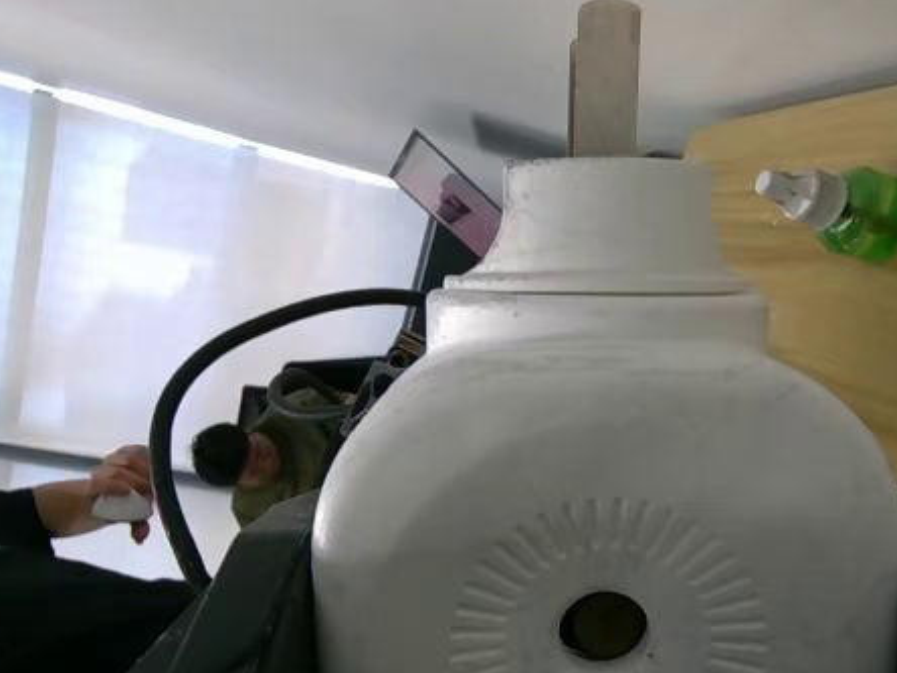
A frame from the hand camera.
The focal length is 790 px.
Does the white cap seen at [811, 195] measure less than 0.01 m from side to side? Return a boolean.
False
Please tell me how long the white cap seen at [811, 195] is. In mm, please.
44 mm.
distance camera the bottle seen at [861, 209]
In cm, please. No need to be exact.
39 cm.
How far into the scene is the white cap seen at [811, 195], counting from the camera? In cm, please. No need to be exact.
38 cm.
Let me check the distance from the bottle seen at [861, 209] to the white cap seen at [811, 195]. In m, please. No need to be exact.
0.03 m.
